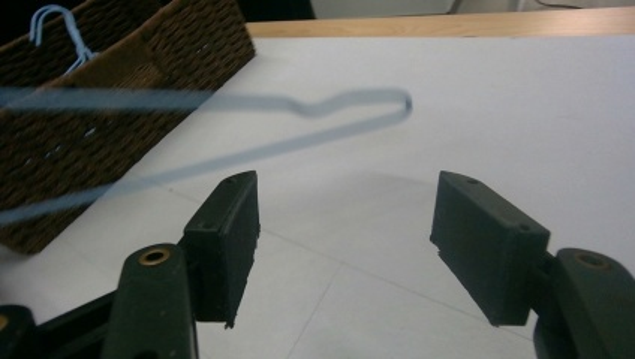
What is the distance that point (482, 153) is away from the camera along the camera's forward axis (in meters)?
0.250

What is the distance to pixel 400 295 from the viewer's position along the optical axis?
19.6 centimetres

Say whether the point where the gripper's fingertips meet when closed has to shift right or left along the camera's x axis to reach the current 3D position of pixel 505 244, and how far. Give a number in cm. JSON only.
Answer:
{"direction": "right", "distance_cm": 3.3}

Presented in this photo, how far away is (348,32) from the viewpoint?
498 mm

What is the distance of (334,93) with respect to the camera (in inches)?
14.24

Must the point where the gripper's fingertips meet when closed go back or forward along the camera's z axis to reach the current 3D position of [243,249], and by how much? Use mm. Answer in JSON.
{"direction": "back", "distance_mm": 28}

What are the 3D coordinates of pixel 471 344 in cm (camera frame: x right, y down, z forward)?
(8.0, 8.7, 16.9)

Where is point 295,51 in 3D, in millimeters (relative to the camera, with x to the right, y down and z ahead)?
(-30, -179, 457)

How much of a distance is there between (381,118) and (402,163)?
0.063m

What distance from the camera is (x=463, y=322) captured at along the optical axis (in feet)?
0.580

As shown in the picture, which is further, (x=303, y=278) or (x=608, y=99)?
(x=608, y=99)

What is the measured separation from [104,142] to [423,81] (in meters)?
0.339

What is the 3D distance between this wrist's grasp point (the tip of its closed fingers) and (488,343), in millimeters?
125

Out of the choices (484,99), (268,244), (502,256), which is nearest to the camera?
(502,256)

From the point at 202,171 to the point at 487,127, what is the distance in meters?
0.267

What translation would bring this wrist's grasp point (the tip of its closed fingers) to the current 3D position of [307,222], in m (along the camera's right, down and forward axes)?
(-0.016, 0.027, 0.141)

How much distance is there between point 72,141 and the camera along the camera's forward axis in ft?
1.046

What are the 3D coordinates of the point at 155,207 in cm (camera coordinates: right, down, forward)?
(-15.8, 2.7, 31.6)

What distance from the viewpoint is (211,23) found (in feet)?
1.342

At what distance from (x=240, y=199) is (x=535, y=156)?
0.235m

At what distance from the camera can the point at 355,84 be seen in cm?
36.2

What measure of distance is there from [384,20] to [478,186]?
0.473 meters

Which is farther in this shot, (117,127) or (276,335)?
(117,127)

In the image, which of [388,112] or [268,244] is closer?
[268,244]

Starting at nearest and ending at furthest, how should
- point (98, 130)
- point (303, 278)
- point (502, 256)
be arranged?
point (502, 256) < point (303, 278) < point (98, 130)

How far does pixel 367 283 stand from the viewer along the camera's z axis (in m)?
0.207

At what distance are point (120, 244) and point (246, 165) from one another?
0.134 meters
